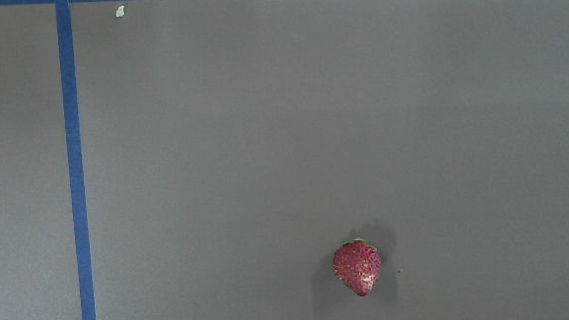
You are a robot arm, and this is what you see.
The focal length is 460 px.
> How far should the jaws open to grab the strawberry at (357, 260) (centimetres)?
3.1 centimetres
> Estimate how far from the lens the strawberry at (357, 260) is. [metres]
0.295 metres
